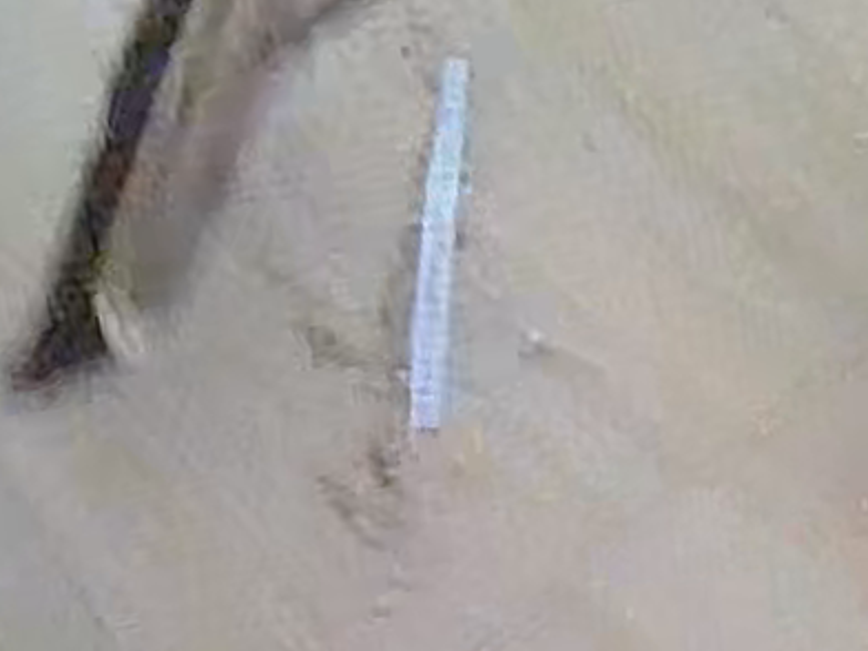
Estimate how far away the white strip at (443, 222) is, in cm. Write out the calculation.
Opposite edges: (452, 58), (424, 432)
Physical size ≈ 24.4 cm
Size in the image = √((452 - 424)² + (432 - 58)²) = 375 px
Focal length ≈ 1680 px
Depth = focal length · physical size / size in the image = 1680 · 24.4 / 375 = 109.3 cm
